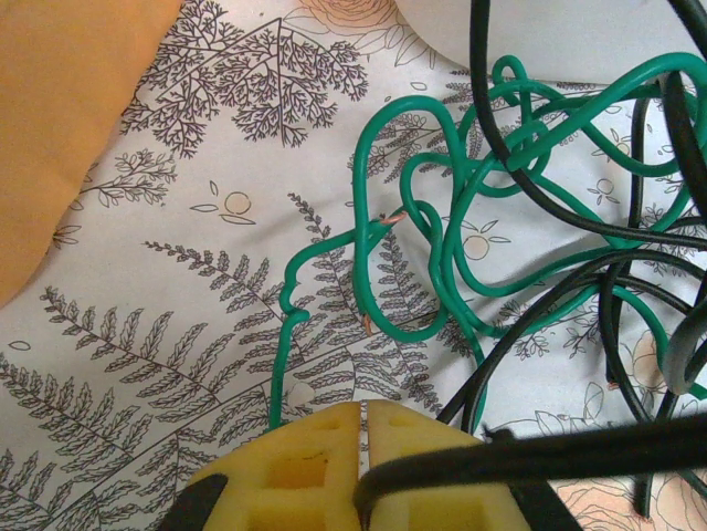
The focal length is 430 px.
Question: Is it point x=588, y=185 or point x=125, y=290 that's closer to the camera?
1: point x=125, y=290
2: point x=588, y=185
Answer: 1

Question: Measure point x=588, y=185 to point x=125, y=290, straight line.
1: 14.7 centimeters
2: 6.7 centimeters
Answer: 1

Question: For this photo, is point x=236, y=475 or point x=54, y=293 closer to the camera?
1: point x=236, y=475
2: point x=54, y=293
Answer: 1

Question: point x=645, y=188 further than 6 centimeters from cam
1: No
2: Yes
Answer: 2

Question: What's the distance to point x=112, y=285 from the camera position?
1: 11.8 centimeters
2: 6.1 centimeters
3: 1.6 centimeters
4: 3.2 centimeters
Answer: 1

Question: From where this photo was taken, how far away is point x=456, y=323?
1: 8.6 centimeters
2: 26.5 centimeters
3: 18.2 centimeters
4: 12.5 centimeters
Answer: 4

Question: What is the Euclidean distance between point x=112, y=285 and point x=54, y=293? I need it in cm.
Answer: 1.5 centimeters

